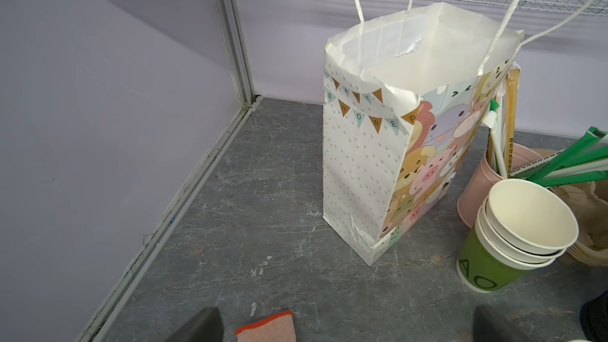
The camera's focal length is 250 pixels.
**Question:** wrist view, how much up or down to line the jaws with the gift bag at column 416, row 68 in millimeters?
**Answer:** 54 up

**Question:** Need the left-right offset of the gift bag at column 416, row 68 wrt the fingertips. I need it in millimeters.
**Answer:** 116 to the right

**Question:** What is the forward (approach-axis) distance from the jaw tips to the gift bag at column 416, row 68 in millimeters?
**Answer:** 354

